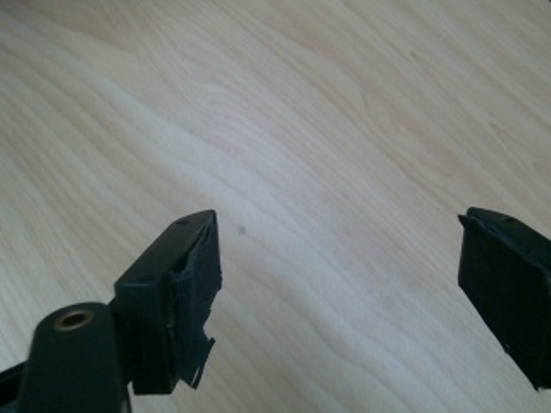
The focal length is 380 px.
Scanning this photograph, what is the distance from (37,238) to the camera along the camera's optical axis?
0.174 meters

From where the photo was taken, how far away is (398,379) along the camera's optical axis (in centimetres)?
16.8

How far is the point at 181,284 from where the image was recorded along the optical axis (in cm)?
7.2

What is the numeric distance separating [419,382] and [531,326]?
0.386 feet

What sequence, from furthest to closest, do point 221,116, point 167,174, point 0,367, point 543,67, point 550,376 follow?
1. point 543,67
2. point 221,116
3. point 167,174
4. point 0,367
5. point 550,376

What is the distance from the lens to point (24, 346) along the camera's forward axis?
15.6 centimetres

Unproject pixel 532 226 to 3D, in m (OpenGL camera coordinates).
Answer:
(0.157, -0.012, -0.214)

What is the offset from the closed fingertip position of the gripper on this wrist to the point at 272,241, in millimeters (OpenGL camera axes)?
(-20, -11, -77)

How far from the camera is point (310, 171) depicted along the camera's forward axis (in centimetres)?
20.9

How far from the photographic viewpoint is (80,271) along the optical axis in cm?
17.0

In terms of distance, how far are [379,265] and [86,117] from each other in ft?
0.558

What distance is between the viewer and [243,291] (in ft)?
0.575

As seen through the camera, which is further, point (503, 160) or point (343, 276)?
point (503, 160)

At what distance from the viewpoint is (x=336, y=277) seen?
184 mm

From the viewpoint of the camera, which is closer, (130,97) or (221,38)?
(130,97)

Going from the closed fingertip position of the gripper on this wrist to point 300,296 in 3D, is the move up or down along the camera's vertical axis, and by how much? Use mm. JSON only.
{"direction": "down", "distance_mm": 37}

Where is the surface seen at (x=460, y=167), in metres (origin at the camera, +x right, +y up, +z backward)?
(0.116, 0.024, -0.225)

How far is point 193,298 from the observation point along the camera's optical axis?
78mm

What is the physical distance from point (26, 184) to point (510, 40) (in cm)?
35.0

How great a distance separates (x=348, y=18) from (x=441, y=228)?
169mm

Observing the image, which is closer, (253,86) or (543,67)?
(253,86)

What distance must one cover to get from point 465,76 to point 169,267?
27.1cm

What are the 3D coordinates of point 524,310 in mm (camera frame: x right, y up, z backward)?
(49, -21, -69)

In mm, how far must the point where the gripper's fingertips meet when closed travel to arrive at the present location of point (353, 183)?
103

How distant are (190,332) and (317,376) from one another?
0.106 metres

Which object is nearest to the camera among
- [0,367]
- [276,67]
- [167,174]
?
[0,367]

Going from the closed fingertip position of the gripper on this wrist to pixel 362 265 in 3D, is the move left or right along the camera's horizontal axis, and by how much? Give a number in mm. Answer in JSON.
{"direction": "right", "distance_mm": 26}
